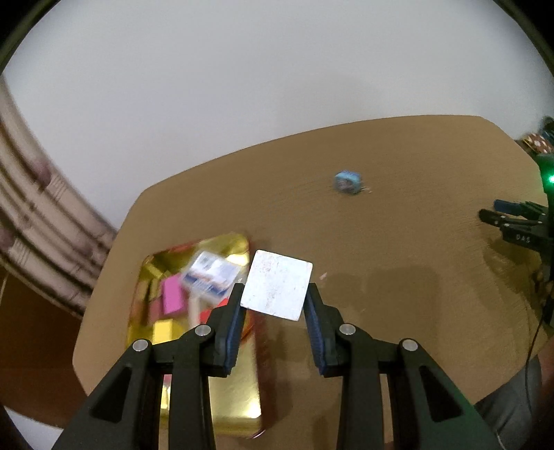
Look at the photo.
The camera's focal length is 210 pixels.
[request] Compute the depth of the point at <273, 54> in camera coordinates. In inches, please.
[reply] 13.4 in.
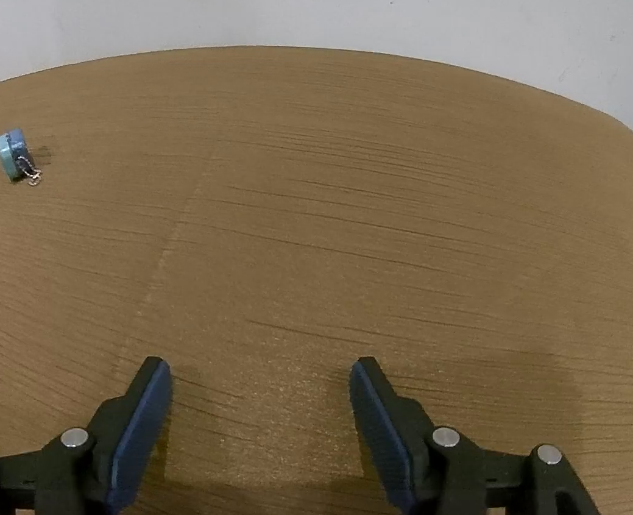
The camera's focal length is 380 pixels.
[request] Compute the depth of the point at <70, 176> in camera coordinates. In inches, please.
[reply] 8.5 in.
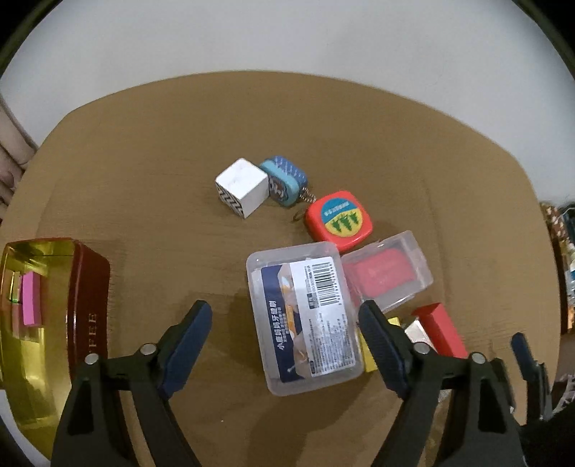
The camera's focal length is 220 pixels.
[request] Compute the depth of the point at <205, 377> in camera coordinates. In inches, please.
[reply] 5.0 in.
